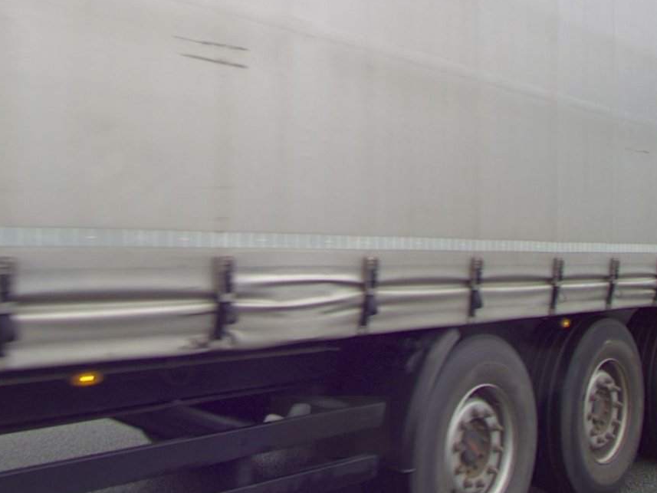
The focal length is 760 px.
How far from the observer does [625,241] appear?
4521 millimetres

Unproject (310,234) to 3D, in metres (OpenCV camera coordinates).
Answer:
(-0.07, -0.04, 2.60)

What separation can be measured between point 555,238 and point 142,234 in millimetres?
2423

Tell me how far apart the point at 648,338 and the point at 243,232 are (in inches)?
146

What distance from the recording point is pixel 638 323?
5007 mm

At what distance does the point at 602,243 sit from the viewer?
4302mm

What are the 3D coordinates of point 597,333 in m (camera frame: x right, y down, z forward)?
(1.49, 0.47, 4.44)

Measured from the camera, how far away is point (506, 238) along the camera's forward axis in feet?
11.8

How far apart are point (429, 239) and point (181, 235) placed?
4.02ft

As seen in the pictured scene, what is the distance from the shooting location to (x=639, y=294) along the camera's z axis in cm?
471

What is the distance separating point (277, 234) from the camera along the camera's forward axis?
2496mm

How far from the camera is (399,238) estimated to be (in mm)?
2997

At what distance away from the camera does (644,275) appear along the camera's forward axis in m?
4.73

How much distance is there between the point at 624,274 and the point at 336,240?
2.48 meters

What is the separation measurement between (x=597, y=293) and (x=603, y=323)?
1.19ft

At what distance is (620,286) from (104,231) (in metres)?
3.34

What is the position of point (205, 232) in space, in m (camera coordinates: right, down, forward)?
(-0.38, -0.04, 2.29)

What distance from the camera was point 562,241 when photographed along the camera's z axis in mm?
3978
